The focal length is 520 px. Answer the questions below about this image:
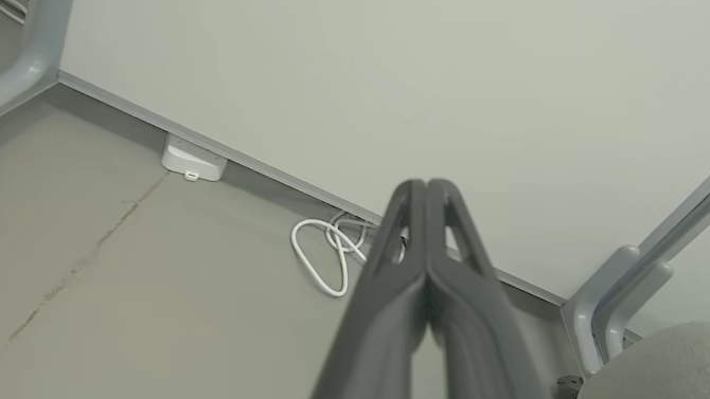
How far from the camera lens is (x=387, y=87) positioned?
737 millimetres

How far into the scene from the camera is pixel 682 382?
0.534m

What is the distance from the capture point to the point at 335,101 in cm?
76.4

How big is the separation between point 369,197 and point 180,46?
355mm

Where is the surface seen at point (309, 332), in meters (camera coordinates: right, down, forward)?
(-0.058, 0.183, 0.744)

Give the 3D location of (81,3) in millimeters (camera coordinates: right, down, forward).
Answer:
(-369, -267, 741)

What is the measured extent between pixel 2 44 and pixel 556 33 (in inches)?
34.81

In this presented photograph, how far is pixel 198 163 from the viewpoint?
2.835 feet

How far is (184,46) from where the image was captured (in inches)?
29.56

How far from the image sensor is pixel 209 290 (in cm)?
72.8

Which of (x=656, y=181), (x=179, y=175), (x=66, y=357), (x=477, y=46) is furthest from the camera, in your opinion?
(x=179, y=175)

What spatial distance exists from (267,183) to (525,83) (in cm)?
47.7

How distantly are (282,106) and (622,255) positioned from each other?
2.030 feet

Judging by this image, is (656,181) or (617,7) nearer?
(617,7)

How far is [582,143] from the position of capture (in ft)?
2.424

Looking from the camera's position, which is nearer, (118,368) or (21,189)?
(118,368)

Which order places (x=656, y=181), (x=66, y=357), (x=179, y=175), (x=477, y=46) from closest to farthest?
1. (x=66, y=357)
2. (x=477, y=46)
3. (x=656, y=181)
4. (x=179, y=175)

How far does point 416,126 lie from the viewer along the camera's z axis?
30.14 inches

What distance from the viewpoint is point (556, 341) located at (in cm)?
94.2

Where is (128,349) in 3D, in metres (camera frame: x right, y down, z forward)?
(-0.246, 0.166, 0.629)

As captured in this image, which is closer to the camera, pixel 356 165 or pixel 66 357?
pixel 66 357

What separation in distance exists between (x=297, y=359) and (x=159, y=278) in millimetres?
204

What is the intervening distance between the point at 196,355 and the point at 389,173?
36.5 centimetres
